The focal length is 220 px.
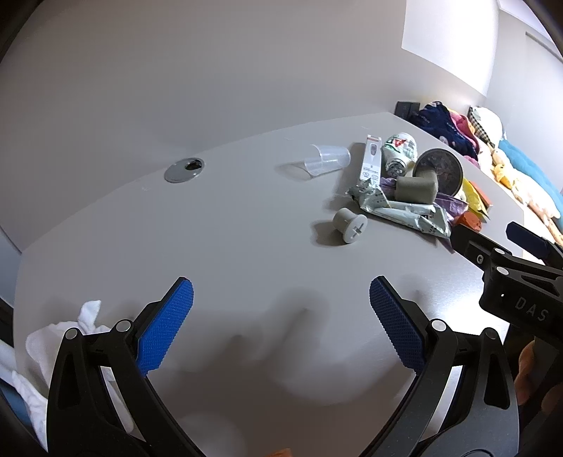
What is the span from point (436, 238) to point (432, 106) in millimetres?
627

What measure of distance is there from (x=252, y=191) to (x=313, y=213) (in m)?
0.081

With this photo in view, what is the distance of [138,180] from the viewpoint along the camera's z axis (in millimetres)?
281

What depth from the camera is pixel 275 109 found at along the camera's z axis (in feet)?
1.177

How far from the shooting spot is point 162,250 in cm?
19.9

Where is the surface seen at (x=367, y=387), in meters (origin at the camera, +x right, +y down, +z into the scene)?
(0.064, 0.124, 0.120)

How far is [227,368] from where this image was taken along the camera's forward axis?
0.130 meters

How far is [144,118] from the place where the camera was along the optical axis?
237 millimetres

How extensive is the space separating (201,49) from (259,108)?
15.2 cm

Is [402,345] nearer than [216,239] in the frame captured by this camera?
Yes

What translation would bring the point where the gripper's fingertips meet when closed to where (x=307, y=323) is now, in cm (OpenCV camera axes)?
(2.0, 4.4, 2.8)

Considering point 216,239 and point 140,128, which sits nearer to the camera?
point 216,239

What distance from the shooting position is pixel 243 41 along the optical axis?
236mm

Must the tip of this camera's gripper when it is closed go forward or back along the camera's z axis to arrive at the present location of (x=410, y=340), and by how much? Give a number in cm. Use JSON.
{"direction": "back", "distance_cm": 6.6}

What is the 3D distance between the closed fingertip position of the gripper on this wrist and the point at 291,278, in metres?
0.057

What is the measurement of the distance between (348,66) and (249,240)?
0.423 metres

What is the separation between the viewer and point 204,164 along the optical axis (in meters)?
0.303

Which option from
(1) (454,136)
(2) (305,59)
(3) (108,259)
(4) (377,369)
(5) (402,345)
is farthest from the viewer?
(1) (454,136)

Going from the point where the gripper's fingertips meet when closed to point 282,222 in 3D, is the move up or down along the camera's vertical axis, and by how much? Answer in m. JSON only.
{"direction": "up", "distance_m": 0.036}

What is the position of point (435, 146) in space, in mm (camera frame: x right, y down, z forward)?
(372, -188, 407)

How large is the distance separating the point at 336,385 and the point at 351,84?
531 mm

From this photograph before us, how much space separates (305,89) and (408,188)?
10.66 inches

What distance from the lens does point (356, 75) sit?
0.391m

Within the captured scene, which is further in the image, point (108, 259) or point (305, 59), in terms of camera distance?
point (305, 59)

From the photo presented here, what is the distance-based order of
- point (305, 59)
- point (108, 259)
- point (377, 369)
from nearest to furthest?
point (377, 369) → point (108, 259) → point (305, 59)

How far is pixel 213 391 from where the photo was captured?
0.382 ft

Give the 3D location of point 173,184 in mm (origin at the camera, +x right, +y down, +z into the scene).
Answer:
(-151, -54, 272)
